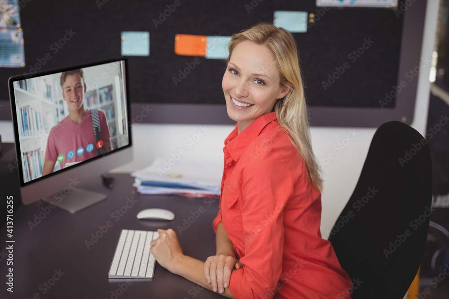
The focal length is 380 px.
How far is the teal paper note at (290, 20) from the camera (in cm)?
149.1
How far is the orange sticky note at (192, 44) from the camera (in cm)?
152.2
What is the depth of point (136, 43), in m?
1.53
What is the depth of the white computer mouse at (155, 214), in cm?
119.4
